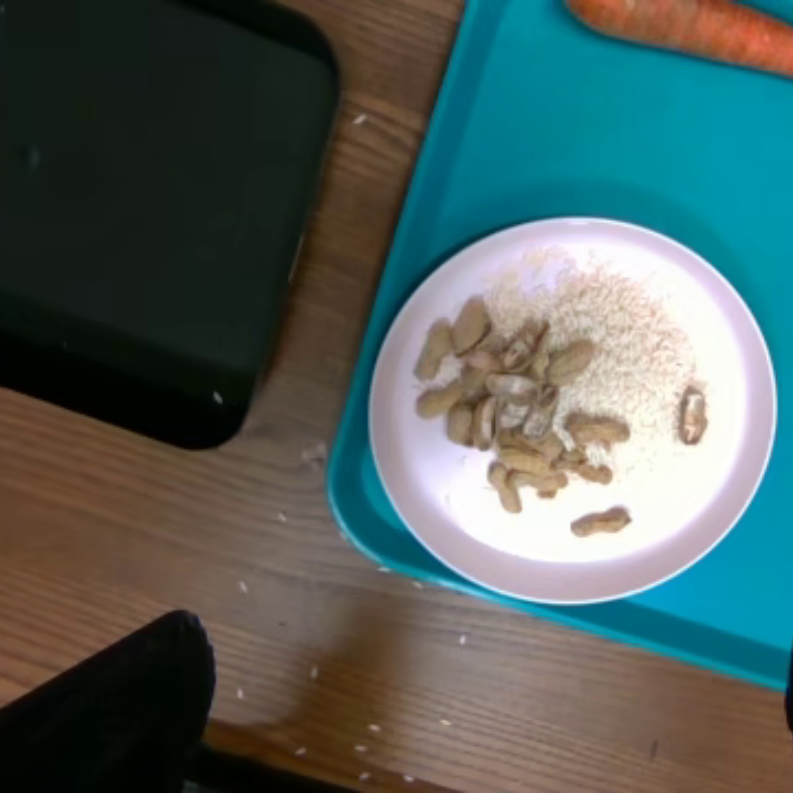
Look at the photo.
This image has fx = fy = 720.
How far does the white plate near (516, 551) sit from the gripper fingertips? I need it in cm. 27.2 cm.
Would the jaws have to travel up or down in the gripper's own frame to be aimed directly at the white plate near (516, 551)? Down.
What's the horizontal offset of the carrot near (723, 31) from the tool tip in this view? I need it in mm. Right: 87 mm.
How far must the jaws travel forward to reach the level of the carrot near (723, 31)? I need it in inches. 9.7 in.
